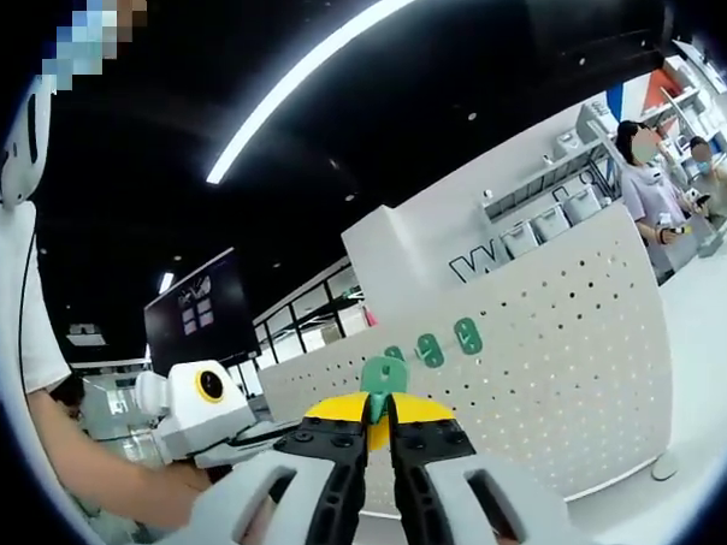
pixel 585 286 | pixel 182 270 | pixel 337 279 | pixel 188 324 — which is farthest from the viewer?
pixel 337 279

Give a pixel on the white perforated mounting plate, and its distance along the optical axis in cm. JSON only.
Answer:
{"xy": [553, 339], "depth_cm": 21.4}

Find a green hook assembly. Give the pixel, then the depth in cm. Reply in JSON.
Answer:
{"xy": [384, 379], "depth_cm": 12.0}

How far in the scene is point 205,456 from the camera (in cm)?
10.5

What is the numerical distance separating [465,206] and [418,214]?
59.6cm

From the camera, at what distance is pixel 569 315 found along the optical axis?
8.05 inches

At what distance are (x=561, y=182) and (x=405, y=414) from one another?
9.976 ft

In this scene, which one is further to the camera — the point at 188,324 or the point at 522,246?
the point at 522,246

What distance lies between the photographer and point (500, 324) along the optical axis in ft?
0.821

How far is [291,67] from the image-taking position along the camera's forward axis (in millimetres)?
1067

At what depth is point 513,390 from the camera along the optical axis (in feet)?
0.778

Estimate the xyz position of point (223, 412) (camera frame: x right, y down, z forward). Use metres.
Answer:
(-0.103, 0.100, 0.144)

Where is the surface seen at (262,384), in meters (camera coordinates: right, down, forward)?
(-0.229, 0.251, 0.505)

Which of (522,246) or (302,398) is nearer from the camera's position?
(302,398)

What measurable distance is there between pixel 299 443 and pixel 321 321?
14.885 ft

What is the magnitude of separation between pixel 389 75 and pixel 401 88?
0.640ft

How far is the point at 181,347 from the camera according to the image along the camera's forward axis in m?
0.708

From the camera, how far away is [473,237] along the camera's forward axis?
2.602 m

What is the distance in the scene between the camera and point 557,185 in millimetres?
2072
